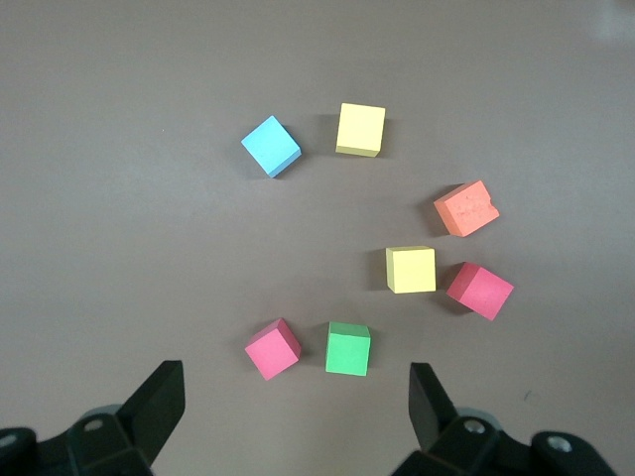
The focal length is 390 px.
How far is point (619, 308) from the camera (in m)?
0.64
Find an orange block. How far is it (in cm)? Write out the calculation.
Pixel: (466, 208)
Edge pixels: (444, 221), (489, 197)
Size in the image = sqrt((489 - 444)**2 + (221 - 197)**2) = 51 px
Real size ~ 7.3 cm
Depth = focal length * real size / size in the image = 390 * 7.3 / 51 = 55.8 cm
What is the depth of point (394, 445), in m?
0.65
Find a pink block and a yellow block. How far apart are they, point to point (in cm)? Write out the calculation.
Pink block: pixel (477, 288), depth ~ 57.1 cm
Yellow block: pixel (411, 270), depth ~ 56.2 cm
Offset across the image ~ 10.5 cm
Depth offset = 57.1 - 56.2 = 0.9 cm
Straight-line distance = sqrt(offset across the image**2 + depth offset**2) = sqrt(10.5**2 + 0.9**2) = 10.5 cm
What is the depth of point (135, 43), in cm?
59.4
